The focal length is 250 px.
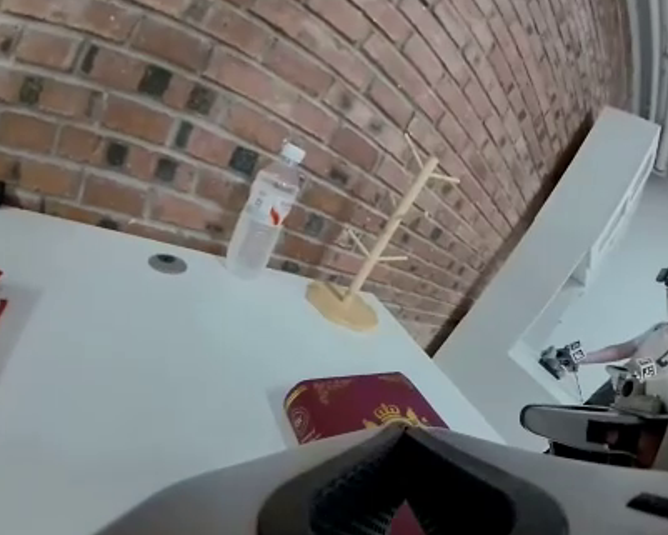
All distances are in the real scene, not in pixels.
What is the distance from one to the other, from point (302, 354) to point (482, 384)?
846mm

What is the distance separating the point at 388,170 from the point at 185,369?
1.693 ft

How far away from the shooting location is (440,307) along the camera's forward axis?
37.19 inches

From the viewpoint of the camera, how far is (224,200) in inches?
17.67

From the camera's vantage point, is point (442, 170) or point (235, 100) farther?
point (442, 170)

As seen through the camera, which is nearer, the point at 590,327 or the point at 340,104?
the point at 340,104

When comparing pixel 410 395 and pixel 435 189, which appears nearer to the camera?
pixel 410 395

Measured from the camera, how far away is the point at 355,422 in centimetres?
20.0

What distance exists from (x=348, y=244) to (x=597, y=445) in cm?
57.0

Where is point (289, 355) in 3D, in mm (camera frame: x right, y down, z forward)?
(-62, 113, 321)

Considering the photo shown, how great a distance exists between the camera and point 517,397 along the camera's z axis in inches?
26.71

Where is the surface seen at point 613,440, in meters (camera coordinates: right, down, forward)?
(0.213, 0.133, 0.089)

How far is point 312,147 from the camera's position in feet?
1.518

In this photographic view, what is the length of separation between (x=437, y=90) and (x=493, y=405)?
104.3 centimetres

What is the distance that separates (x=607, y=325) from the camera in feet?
3.677

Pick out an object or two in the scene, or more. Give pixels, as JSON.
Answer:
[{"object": "brick wall", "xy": [207, 30]}]

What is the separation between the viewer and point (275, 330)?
1.171 ft

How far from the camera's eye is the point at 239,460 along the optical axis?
0.173 metres
